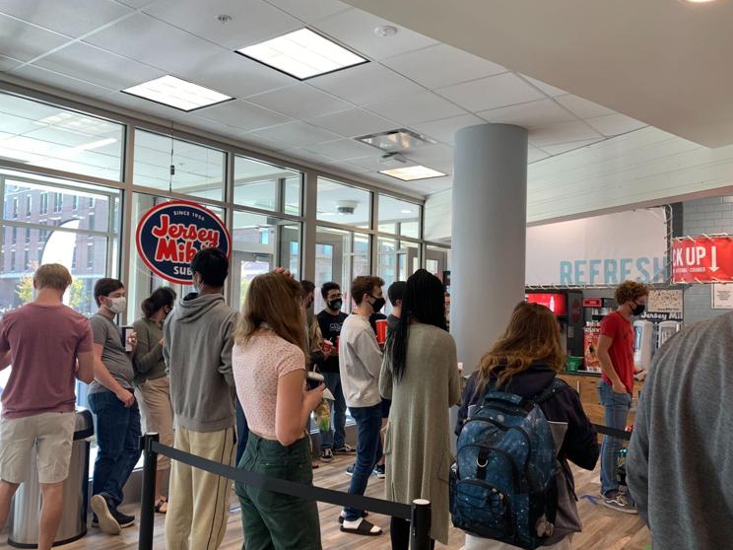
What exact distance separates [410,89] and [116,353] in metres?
2.71

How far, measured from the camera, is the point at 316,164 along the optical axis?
659 centimetres

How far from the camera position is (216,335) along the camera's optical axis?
2.79 meters

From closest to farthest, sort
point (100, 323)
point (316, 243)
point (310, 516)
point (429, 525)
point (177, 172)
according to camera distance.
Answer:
1. point (429, 525)
2. point (310, 516)
3. point (100, 323)
4. point (177, 172)
5. point (316, 243)

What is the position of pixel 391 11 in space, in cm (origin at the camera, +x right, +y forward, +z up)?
(11, 275, 117)

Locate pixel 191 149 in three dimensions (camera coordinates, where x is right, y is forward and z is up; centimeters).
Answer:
(-155, 548, 111)

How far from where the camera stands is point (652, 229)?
9.40 meters

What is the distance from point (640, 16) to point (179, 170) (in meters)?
3.85

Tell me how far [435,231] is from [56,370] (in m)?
5.68

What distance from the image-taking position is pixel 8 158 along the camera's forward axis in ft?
13.8

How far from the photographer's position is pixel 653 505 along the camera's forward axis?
1.15 metres

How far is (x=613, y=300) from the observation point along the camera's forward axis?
377 inches

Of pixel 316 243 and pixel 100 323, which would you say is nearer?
pixel 100 323

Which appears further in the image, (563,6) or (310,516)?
(563,6)

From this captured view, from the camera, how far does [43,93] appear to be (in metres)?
4.39

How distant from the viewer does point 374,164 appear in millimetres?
6616

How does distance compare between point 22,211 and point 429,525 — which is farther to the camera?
point 22,211

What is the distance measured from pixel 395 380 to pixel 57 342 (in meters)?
1.79

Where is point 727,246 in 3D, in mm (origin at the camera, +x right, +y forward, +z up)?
(4002, 6846, 310)

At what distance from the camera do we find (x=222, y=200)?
5638mm

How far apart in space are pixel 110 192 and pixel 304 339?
3256 mm

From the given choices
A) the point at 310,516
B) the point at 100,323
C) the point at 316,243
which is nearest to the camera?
the point at 310,516

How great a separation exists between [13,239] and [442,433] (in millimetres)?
3483
